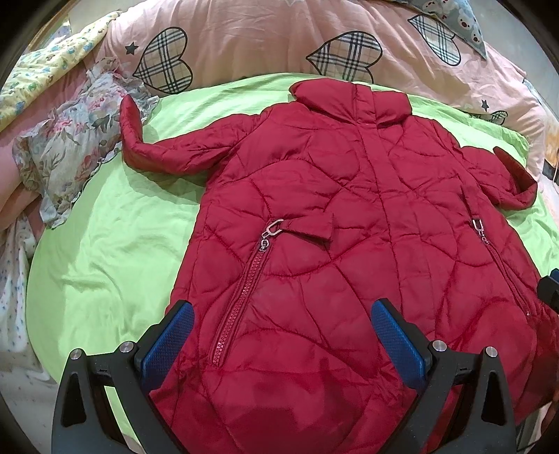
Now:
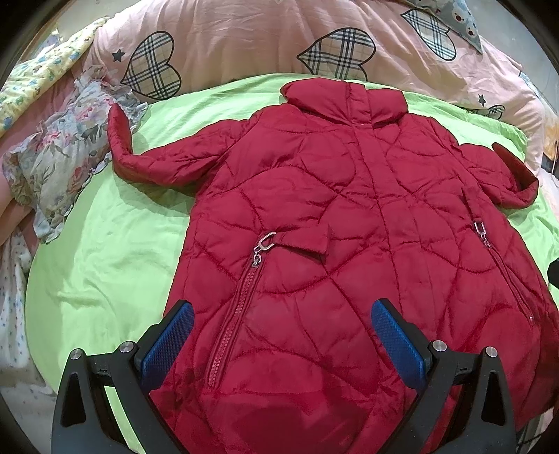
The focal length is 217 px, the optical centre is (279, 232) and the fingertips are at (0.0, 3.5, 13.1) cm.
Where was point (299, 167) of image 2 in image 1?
[307, 161]
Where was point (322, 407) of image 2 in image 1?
[323, 389]
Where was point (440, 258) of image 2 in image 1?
[438, 251]
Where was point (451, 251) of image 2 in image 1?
[449, 245]
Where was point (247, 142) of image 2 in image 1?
[257, 136]
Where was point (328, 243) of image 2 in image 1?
[332, 231]
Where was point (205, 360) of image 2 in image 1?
[211, 338]
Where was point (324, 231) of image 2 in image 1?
[329, 220]
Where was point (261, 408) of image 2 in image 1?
[263, 386]
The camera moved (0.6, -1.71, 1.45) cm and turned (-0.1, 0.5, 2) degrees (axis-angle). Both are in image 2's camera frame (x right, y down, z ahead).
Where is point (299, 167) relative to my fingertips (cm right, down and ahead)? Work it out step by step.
In image 1: (307, 161)
Lens distortion: small
Without the rotation = (307, 161) rotated by (0.1, -0.5, -2) degrees = (303, 160)
Parallax in y = 160 − 167 = -7 px, too small to triangulate
Estimated depth ≈ 31.3 cm
Right of the camera ≈ 3.1 cm
Down from the camera ≈ -9.7 cm
Offset = (right, down, depth) − fingertips = (3.1, -9.7, 31.3) − (0.0, 3.5, 13.1) = (3.1, -13.2, 18.2) cm
Would the fingertips close on that exact spot? no
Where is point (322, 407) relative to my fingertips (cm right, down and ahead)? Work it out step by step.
In image 1: (323, 389)
Lens distortion: too large to triangulate
Estimated depth ≈ 14.5 cm
Right of the camera ≈ 3.9 cm
Down from the camera ≈ 15.8 cm
Offset = (right, down, depth) − fingertips = (3.9, 15.8, 14.5) − (0.0, 3.5, 13.1) = (3.9, 12.3, 1.4) cm
Would the fingertips close on that exact spot? no
